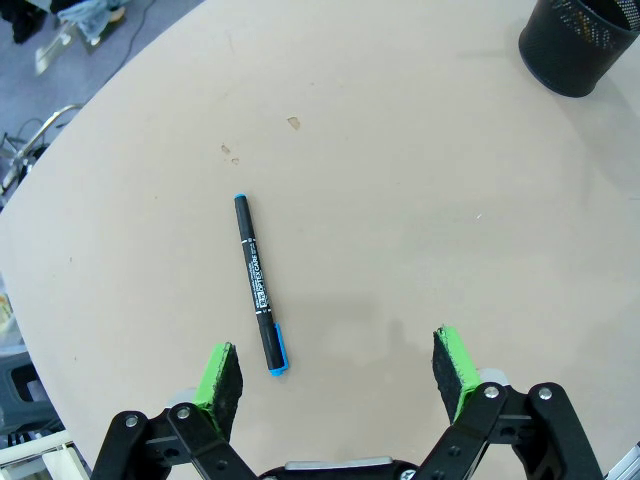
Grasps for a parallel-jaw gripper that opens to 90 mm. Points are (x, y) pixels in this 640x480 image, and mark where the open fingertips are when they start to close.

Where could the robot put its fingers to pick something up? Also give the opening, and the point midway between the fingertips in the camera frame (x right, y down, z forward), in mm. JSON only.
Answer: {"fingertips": [[239, 289], [281, 279]], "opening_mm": 32, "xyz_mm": [-42, 28, 255]}

